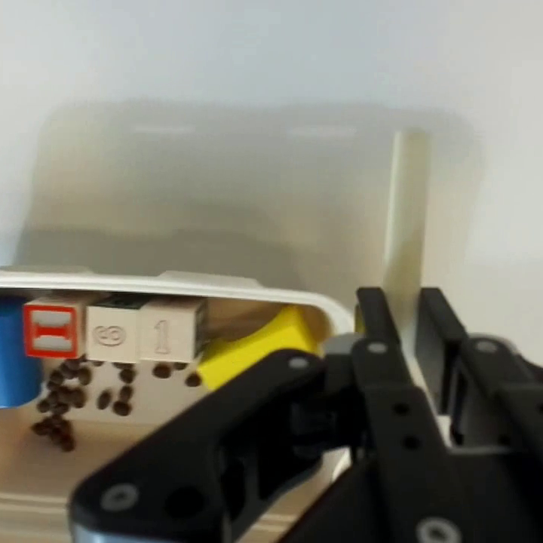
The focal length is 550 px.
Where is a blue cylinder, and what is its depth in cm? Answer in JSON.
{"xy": [7, 354], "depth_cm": 32.2}
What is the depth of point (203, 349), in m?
0.320
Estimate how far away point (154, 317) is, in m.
0.298
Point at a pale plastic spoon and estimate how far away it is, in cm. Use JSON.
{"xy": [409, 204], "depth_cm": 16.3}
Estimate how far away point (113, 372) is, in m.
0.346
